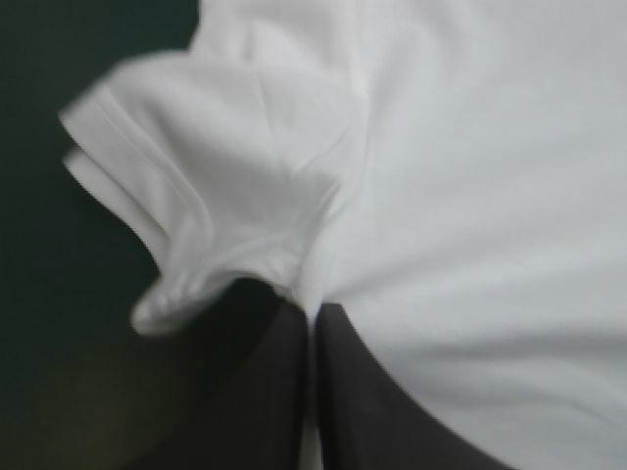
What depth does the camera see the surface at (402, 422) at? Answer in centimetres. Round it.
7 centimetres, roughly.
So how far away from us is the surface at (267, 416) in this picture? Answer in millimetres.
Somewhere near 71 millimetres.
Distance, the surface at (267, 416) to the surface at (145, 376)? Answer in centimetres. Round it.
Close to 15 centimetres.
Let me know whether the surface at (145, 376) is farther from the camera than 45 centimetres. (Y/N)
N
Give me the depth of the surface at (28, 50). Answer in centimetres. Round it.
22 centimetres, roughly.
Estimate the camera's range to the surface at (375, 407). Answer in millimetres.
It's about 73 millimetres away.
